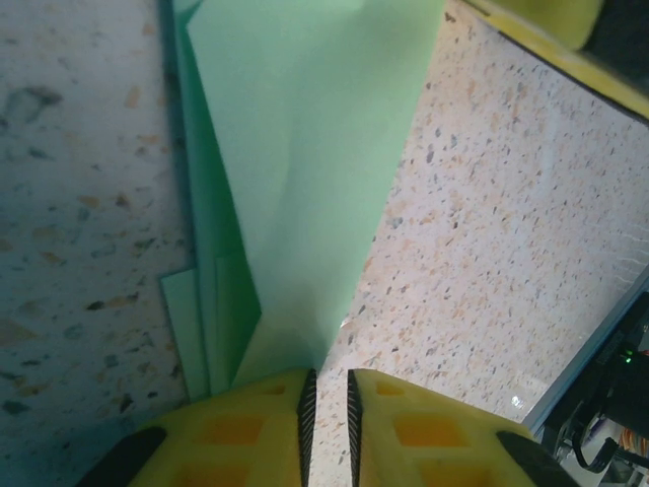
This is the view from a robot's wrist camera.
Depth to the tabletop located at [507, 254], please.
147 millimetres or so.
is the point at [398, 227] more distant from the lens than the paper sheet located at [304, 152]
Yep.
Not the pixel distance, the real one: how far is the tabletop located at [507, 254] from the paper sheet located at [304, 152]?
My estimate is 106 millimetres.
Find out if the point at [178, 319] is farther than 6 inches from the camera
Nope.
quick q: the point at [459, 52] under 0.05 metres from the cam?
Nope.
